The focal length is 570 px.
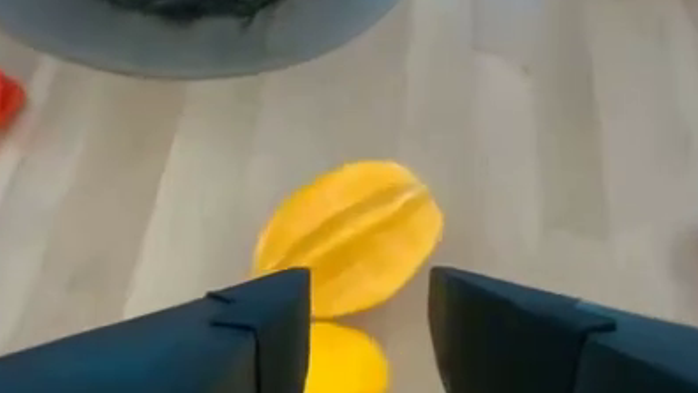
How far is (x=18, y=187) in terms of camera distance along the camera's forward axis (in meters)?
0.314

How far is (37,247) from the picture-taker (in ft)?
0.984

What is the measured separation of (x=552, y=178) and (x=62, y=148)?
31.5 centimetres

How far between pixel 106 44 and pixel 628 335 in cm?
38.0

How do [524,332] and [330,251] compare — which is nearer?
[524,332]

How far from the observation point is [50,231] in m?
0.305

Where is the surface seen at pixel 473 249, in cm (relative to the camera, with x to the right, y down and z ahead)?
(7.6, 3.2, 35.5)

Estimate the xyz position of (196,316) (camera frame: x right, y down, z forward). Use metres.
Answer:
(-0.019, 0.015, 0.070)

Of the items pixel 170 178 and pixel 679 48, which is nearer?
pixel 170 178

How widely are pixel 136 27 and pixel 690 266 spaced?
40.2 centimetres

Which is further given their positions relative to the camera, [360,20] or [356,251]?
[360,20]

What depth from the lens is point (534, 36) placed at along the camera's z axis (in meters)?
0.454

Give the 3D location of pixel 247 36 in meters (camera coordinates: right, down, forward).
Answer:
(-0.072, -0.113, 0.397)

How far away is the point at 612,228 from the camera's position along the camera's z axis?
0.384 meters

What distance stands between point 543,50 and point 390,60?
12.7cm

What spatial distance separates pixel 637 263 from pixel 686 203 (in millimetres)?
70

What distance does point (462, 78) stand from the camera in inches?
16.48

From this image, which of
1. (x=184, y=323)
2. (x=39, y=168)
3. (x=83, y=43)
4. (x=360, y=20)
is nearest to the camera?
(x=184, y=323)

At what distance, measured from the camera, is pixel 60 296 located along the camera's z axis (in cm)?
29.0

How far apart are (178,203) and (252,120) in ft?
0.245

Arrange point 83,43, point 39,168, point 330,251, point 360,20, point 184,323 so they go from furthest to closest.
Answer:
point 360,20, point 83,43, point 39,168, point 330,251, point 184,323

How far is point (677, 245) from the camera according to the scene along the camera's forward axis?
38.8 centimetres

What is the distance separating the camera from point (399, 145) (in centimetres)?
38.0
